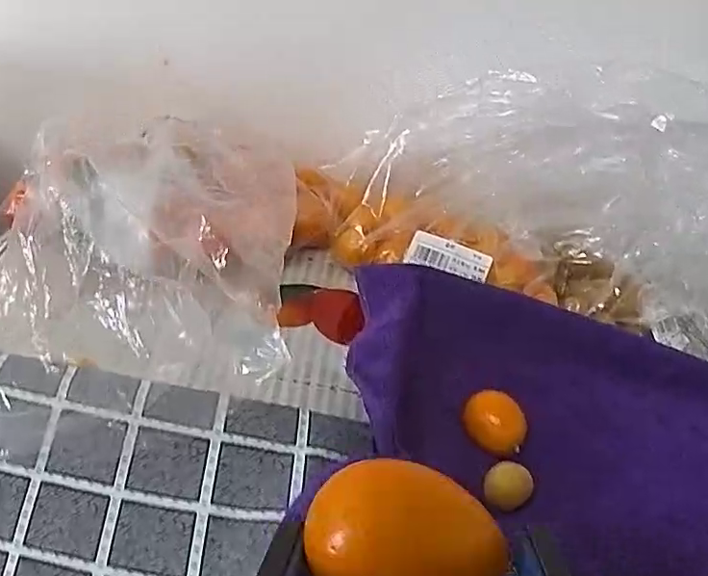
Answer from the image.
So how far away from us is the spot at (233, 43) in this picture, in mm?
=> ~427mm.
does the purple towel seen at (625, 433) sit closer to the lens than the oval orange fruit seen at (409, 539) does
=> No.
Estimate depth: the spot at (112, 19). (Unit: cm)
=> ~41.5cm.
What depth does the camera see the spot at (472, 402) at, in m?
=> ~0.306m.
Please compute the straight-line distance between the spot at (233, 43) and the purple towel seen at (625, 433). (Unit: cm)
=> ~39.7cm.
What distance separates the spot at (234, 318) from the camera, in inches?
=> ~12.1in.
